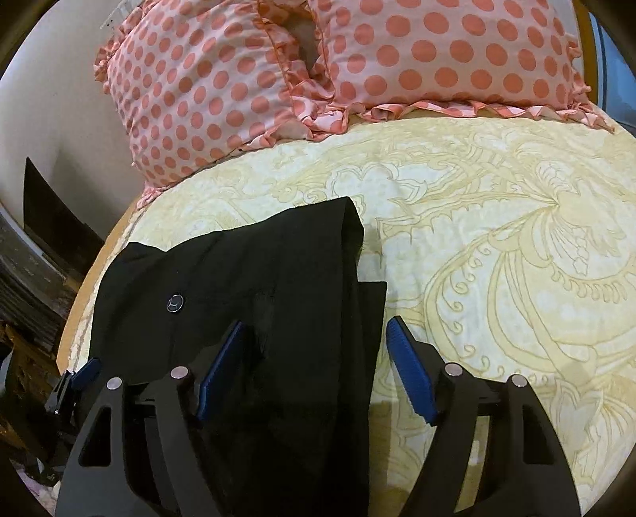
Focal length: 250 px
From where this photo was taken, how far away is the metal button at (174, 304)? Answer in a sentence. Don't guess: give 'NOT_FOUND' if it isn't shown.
The metal button at (174, 304) sits about 0.145 metres away.

